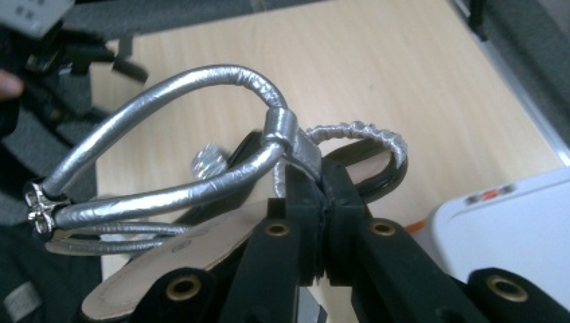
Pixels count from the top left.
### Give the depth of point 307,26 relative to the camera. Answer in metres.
0.464m.

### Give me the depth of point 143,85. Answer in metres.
0.419m.

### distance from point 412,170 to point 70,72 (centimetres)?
42.5cm.

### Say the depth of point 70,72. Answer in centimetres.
32.6cm.

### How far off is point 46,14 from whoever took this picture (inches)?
10.8in.

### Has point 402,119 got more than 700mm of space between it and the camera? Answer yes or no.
No.

